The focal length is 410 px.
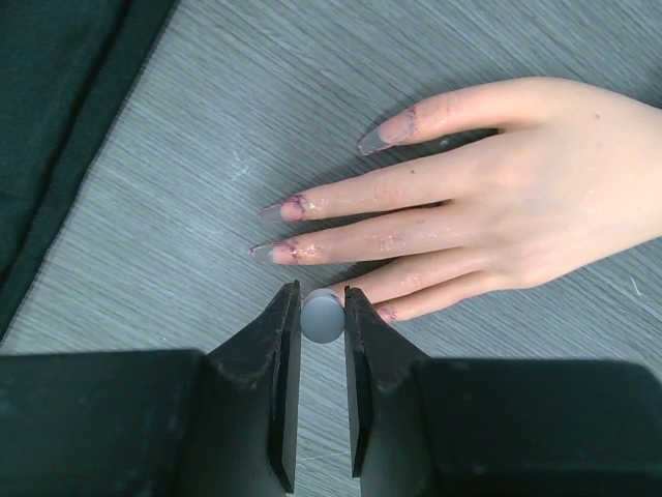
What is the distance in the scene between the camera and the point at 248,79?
6.56 inches

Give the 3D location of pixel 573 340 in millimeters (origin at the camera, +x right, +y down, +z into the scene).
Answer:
(129, 49, 214)

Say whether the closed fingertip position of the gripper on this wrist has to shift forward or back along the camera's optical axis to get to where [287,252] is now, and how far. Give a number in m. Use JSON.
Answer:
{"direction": "forward", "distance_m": 0.026}

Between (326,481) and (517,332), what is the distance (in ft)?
0.431

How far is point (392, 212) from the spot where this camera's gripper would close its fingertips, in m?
0.048

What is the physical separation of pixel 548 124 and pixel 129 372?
164 millimetres

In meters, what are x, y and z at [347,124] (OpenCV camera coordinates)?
(0.006, -0.053, 0.175)

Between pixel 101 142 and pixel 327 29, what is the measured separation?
104 mm

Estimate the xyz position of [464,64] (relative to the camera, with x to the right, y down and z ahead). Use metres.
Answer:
(0.057, -0.079, 0.173)

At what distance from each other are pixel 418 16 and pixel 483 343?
157 mm

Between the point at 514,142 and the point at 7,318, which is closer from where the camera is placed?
the point at 514,142

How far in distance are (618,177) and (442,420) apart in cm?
16.0

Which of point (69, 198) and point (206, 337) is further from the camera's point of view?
point (206, 337)

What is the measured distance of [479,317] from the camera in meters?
0.205

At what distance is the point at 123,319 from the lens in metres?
0.187

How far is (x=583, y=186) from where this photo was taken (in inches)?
5.95

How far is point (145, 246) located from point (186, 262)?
1.9 cm

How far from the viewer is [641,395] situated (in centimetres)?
3.3

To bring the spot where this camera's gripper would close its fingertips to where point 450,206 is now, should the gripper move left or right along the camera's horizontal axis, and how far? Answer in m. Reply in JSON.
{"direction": "right", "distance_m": 0.049}

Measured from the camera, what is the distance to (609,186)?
0.498 ft

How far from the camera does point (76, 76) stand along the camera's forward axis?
5.95 inches

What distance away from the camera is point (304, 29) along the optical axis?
164mm

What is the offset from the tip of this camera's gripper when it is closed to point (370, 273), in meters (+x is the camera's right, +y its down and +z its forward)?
(0.020, -0.006, 0.033)

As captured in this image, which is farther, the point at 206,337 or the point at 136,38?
the point at 206,337

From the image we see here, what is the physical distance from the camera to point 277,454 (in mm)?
67
